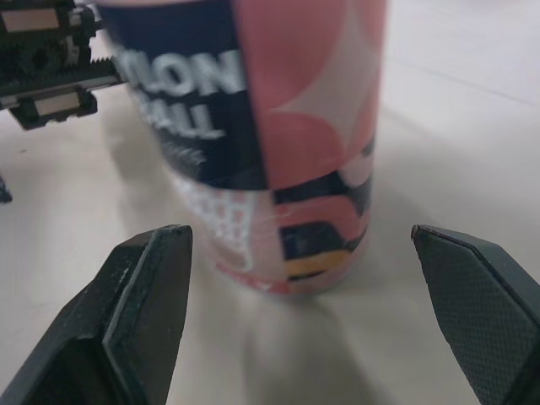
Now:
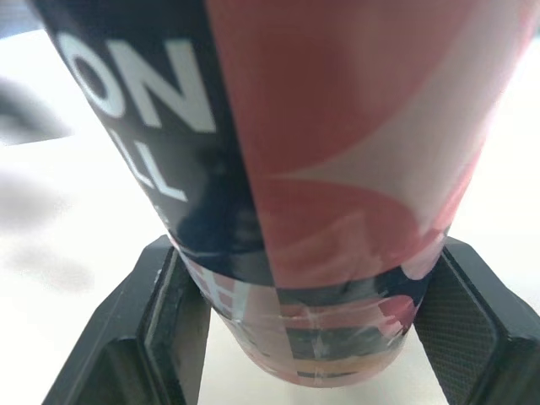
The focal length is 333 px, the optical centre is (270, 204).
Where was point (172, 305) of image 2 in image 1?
on the gripper
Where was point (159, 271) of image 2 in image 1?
on the gripper
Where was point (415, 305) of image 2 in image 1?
on the gripper
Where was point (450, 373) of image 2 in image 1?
on the gripper
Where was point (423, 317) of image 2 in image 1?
on the gripper
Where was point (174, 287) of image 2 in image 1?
on the gripper
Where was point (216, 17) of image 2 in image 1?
moved
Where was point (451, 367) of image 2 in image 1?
on the gripper
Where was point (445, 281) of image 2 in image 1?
on the gripper
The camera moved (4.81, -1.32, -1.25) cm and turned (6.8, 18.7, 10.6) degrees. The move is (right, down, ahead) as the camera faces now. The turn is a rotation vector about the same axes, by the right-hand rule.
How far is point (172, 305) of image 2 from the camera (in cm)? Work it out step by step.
Same point in image 1: it moves with the camera, so can't triangulate
Depth ≈ 6.2 cm
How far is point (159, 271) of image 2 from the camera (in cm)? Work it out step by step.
Same point in image 1: it moves with the camera, so can't triangulate
Depth ≈ 6.4 cm
